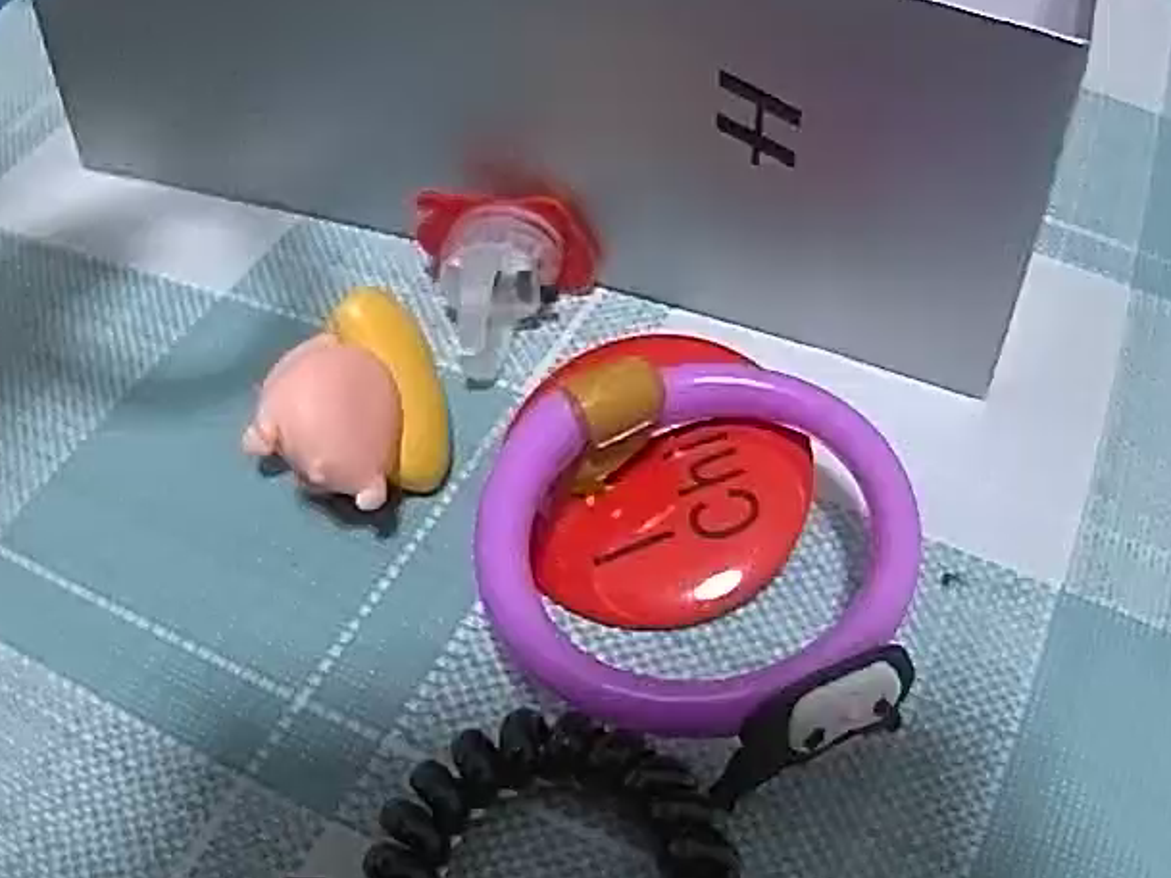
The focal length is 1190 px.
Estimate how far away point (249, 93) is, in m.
0.185
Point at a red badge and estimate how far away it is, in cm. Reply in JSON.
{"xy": [691, 533], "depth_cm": 15.0}
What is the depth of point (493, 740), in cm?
14.3
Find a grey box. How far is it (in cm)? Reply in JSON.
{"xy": [787, 29], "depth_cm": 13.8}
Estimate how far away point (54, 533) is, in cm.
16.4
